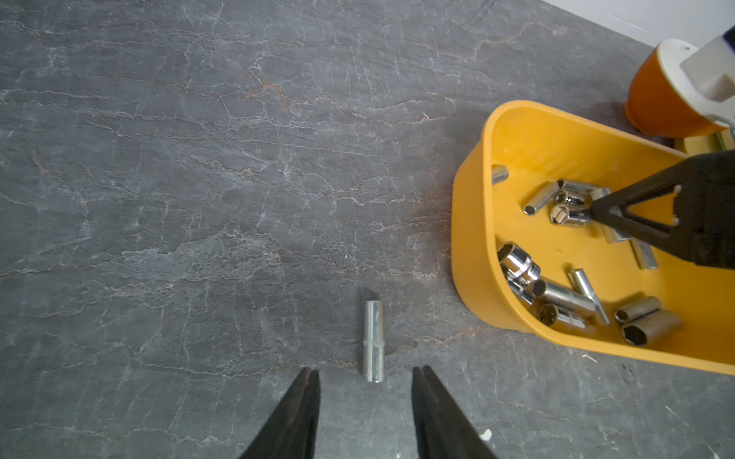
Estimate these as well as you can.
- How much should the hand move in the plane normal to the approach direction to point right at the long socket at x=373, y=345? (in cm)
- right by 0.6 centimeters, then down by 5.2 centimeters
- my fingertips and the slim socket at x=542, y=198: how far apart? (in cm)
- 23.6 centimeters
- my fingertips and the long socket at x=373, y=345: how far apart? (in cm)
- 7.8 centimeters
